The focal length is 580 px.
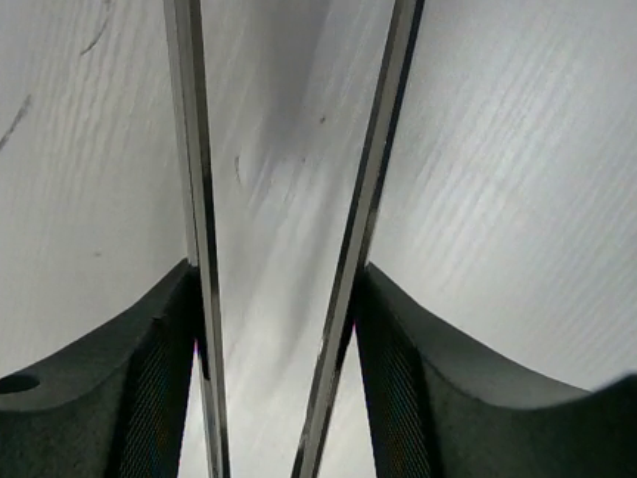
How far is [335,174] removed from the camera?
6.61 inches

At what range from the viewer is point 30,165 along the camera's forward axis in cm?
16.4

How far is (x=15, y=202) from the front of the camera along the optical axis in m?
0.171

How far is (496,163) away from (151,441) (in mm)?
122

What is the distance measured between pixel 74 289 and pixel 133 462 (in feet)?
0.417

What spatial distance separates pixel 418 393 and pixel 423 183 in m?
0.098

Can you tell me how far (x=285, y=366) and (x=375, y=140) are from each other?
3.60 inches

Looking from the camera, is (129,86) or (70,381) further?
(129,86)

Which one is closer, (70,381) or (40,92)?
(70,381)

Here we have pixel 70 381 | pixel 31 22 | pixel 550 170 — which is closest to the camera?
pixel 70 381

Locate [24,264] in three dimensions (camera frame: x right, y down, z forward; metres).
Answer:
(-0.096, 0.008, 0.184)

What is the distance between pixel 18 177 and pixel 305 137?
0.086 meters

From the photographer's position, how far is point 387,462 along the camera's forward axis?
102 mm

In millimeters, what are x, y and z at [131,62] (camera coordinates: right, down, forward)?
(-49, -47, 148)

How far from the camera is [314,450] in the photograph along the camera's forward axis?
235mm

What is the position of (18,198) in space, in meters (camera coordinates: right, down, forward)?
(-0.091, -0.012, 0.170)

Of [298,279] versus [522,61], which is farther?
[298,279]

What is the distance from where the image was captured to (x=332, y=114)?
0.516ft

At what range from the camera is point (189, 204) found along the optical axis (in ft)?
0.565

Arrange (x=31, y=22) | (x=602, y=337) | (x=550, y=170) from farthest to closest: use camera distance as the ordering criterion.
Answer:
1. (x=602, y=337)
2. (x=550, y=170)
3. (x=31, y=22)

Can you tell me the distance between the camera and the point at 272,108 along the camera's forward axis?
0.156m

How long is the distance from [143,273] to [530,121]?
125 millimetres

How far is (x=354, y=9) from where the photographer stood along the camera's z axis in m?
0.142
